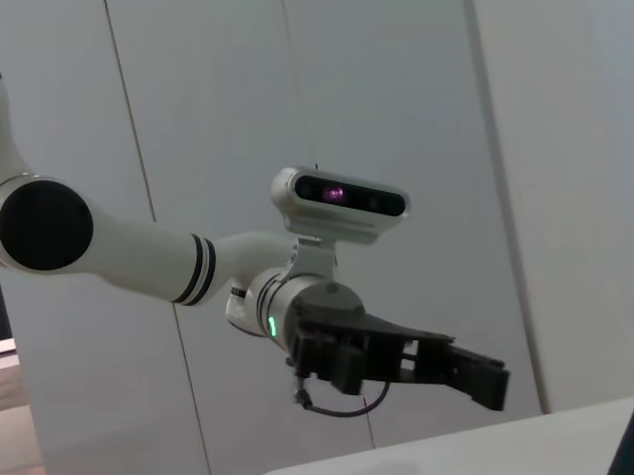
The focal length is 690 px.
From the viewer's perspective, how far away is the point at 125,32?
1.449 meters

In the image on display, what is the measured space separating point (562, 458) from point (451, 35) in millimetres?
968

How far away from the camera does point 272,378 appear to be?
1.523 metres

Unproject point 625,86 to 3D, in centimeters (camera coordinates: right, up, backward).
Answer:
(40.6, 19.9, -92.6)

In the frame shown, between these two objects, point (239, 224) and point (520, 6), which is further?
point (239, 224)

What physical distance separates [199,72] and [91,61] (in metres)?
0.224

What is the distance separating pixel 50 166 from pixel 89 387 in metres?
0.496

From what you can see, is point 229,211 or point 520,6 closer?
point 520,6

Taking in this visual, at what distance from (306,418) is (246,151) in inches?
23.70

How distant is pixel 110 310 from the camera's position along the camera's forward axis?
5.018ft

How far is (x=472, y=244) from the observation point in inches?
57.64

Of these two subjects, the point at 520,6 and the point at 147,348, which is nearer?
the point at 520,6

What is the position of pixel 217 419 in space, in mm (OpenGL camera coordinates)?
(-222, -408, -1542)

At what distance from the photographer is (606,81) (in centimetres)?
97.2

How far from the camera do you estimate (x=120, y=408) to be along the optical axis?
1550 millimetres

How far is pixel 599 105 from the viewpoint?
3.295ft

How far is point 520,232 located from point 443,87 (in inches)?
13.22

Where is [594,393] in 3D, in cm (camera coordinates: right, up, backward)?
(49.3, -27.7, -123.6)

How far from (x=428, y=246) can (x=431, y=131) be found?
0.785ft

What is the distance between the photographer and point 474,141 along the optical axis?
1440 mm

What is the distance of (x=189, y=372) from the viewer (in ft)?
5.026
